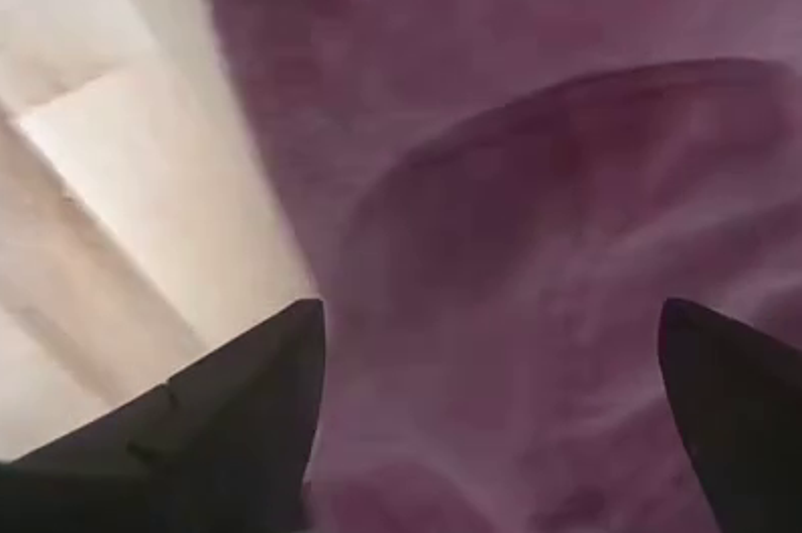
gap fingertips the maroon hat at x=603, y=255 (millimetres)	27
